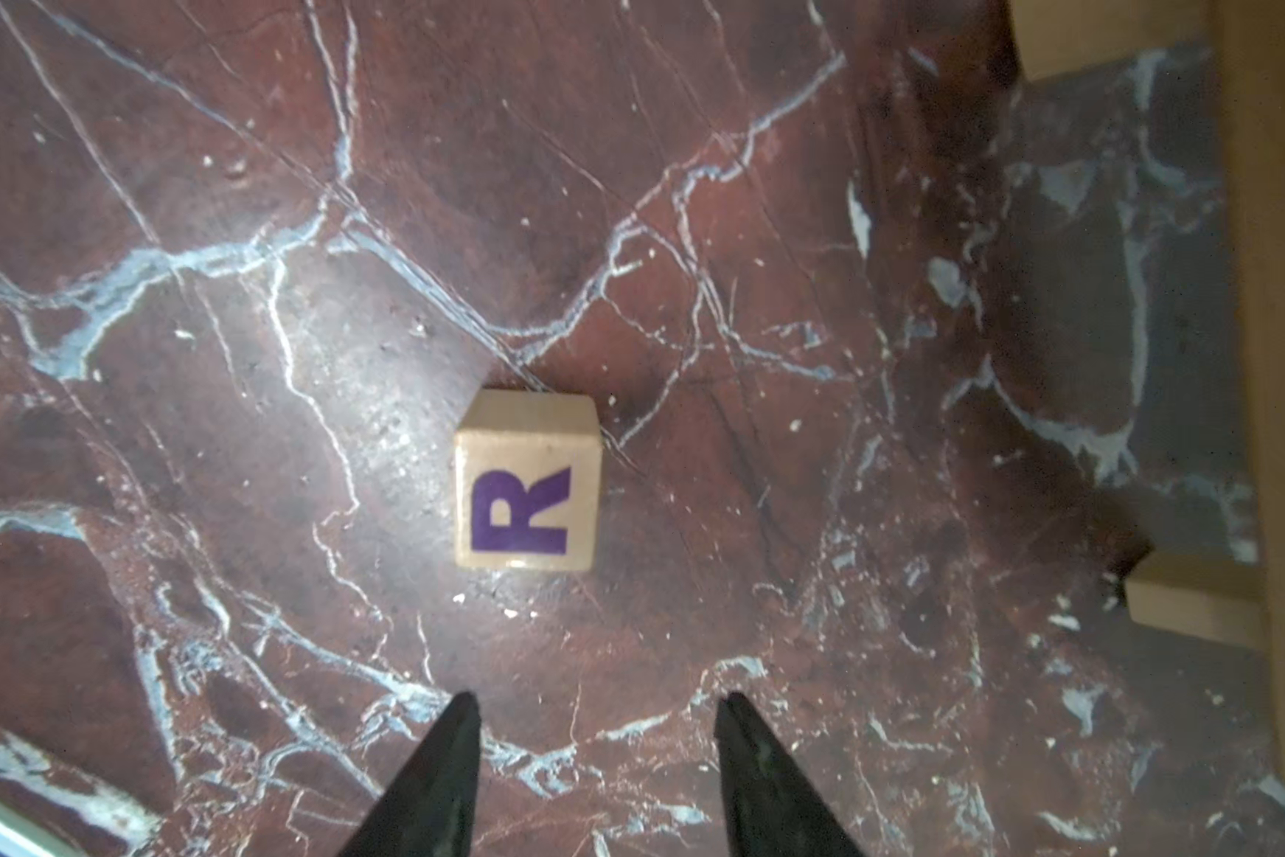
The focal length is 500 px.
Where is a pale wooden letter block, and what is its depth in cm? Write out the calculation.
Location: (528, 437)
Opposite edges: (455, 477), (599, 483)
Size in the image = √((599 - 455)² + (483 - 477)²) = 144 px
Actual size ≈ 2.9 cm
Depth = focal length · actual size / size in the image = 500 · 2.9 / 144 = 10.1 cm
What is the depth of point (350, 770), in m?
0.162
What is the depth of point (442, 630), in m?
0.146
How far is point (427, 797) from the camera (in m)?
0.069
